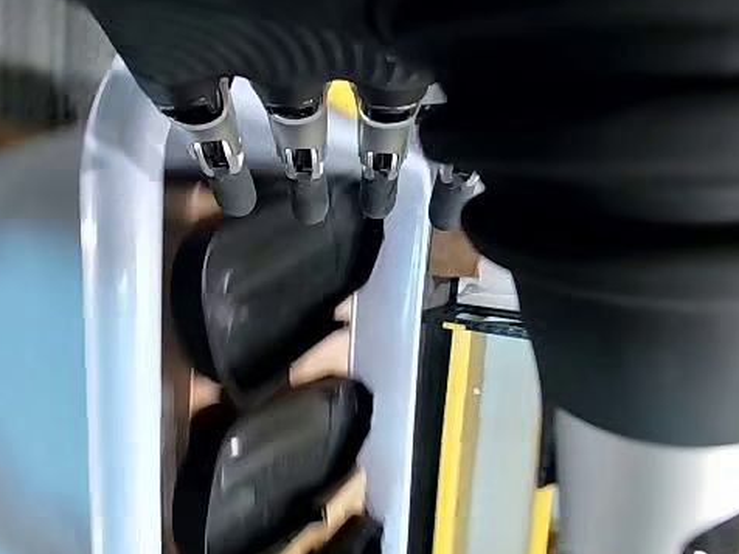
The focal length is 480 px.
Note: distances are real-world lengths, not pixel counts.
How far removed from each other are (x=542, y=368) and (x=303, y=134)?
106 millimetres

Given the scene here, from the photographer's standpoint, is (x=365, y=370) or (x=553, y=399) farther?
(x=365, y=370)

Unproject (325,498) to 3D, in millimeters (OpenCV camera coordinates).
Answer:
(-40, 202, 423)

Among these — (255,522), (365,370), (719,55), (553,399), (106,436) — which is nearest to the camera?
(719,55)

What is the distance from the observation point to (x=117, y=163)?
0.153 metres

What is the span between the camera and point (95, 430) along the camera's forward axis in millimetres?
156

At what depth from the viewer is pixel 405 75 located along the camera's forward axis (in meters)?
0.101

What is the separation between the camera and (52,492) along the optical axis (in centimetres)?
19.8

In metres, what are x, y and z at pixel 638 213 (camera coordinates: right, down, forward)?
(0.028, -0.006, 0.053)

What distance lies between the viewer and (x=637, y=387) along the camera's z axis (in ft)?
0.191

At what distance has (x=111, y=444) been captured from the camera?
0.156 m

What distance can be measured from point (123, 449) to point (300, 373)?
0.246 meters

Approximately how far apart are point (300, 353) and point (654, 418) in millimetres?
340

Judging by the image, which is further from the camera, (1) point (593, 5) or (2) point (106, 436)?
(2) point (106, 436)

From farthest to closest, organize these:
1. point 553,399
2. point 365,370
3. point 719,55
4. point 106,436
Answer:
point 365,370 > point 106,436 > point 553,399 > point 719,55

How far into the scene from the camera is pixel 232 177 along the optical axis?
15.5 centimetres

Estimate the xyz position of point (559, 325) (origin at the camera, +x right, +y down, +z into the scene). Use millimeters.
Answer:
(24, 6, 63)

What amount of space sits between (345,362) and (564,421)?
1.410ft

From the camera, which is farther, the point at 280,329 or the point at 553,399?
the point at 280,329

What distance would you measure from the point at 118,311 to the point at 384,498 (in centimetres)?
42.2

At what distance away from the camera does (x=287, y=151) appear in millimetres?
155

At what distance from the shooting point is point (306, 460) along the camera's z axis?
0.400 metres
